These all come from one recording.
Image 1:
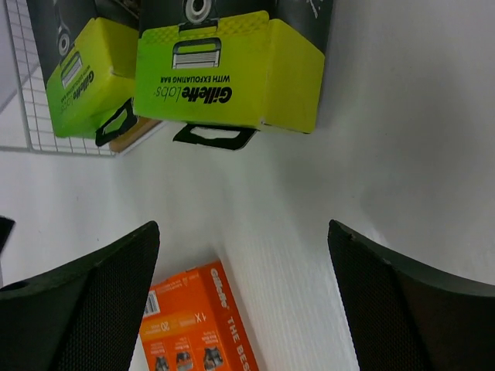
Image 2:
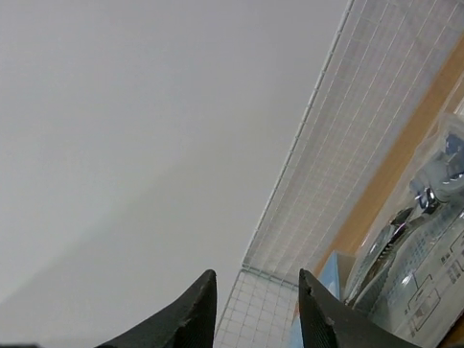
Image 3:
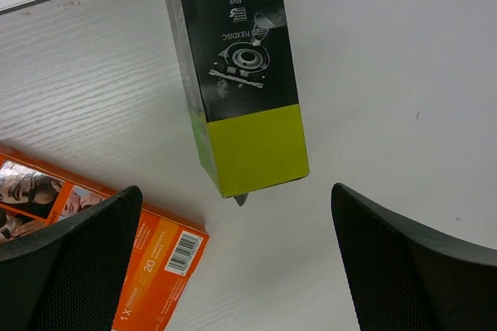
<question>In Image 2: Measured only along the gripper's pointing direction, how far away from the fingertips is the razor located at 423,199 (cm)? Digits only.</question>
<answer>1.9</answer>
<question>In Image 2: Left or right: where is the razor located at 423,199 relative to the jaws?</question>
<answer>right</answer>
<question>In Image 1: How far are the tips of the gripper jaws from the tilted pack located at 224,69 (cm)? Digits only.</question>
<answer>7.8</answer>
